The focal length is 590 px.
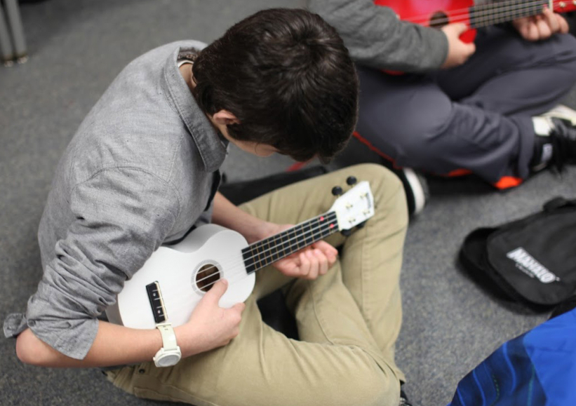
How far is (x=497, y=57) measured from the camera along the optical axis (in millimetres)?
1533

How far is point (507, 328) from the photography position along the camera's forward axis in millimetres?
1256

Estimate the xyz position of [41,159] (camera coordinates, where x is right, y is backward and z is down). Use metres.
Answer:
(-0.63, -1.51, -0.11)

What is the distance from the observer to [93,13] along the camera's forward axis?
200 centimetres

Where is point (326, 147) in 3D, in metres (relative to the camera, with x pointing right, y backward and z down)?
(0.05, -0.80, -0.07)

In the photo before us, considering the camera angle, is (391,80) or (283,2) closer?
(391,80)

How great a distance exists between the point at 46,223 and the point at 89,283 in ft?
0.66

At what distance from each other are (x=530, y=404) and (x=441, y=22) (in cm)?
102

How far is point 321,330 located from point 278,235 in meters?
0.19

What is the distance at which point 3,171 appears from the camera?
1469mm

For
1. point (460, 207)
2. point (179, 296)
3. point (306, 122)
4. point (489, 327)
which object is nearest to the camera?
point (306, 122)

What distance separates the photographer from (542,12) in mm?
1467

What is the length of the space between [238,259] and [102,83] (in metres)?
0.95

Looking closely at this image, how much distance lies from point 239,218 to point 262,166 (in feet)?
1.47

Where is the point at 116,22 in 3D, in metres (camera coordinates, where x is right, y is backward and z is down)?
(-0.57, -1.97, -0.60)

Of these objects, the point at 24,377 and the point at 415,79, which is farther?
the point at 415,79

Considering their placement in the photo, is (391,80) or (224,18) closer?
(391,80)

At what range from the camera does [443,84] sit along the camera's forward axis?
1552 millimetres

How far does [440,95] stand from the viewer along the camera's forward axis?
4.64ft

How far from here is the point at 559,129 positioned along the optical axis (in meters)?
1.50

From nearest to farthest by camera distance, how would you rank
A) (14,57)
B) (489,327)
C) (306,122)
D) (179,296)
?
1. (306,122)
2. (179,296)
3. (489,327)
4. (14,57)

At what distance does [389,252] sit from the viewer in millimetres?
1189

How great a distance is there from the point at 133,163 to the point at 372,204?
550 millimetres
